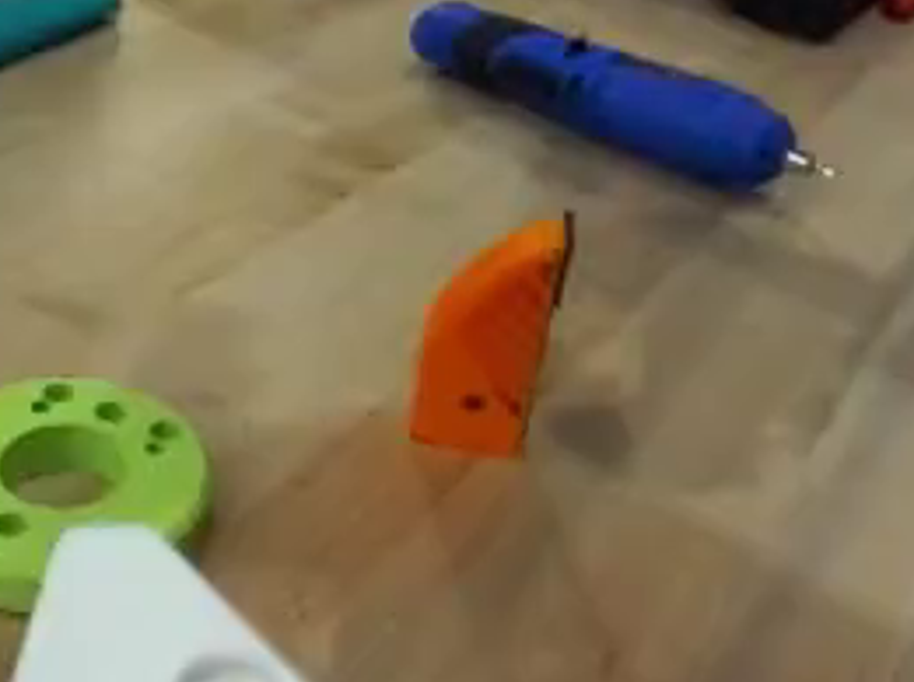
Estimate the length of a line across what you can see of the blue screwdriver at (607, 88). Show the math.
True span ≈ 4.7 cm
Edges: (591, 140), (620, 50)
Apparent span = √((620 - 591)² + (140 - 50)²) = 95 px
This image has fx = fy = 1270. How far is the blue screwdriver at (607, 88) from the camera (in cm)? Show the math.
Distance = focal length × true span / apparent span = 1270 × 4.7 / 95 = 62.8 cm
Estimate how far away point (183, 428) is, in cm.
40.6
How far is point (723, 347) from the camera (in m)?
0.52
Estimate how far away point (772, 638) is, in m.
0.39
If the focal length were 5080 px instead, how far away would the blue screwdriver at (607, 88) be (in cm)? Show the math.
Distance = focal length × true span / apparent span = 5080 × 4.7 / 95 = 251.3 cm
